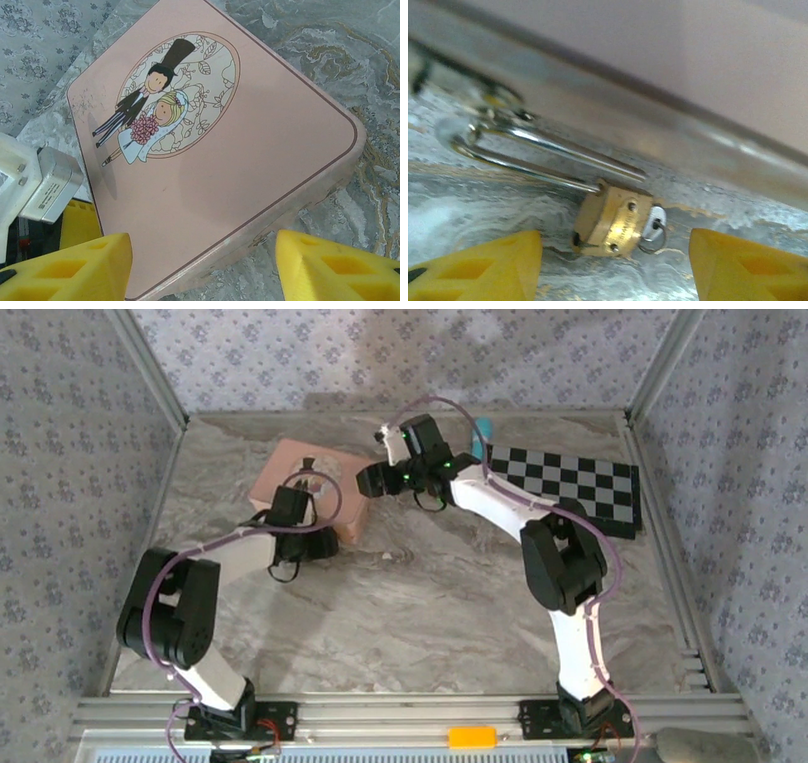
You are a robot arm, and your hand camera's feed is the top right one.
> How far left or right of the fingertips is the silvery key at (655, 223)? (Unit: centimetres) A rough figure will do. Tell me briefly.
I'd say 2cm to the right.
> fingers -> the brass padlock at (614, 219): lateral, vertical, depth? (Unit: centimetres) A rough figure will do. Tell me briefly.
Travel 0cm to the right, 0cm up and 1cm forward.
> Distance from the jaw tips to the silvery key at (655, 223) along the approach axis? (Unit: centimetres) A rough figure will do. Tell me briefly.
About 2cm, forward only.
